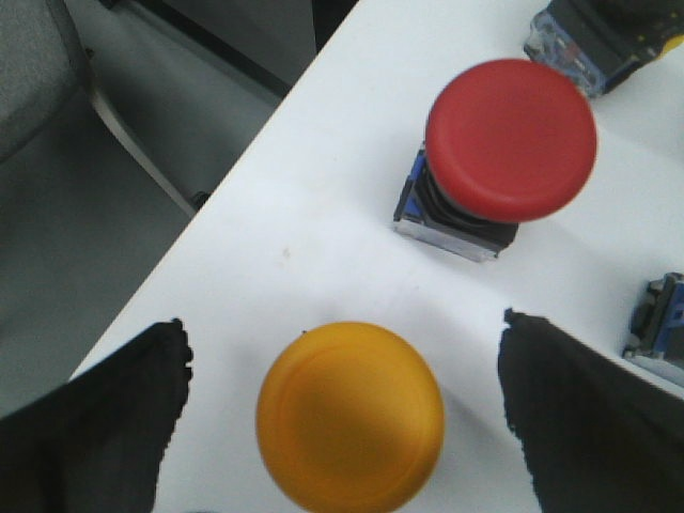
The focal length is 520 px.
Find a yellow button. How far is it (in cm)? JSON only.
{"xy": [350, 410], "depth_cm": 10.4}
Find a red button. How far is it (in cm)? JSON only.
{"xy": [511, 130], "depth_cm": 11.7}
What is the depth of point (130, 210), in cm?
95.1
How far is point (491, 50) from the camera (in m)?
0.204
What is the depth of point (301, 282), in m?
0.185
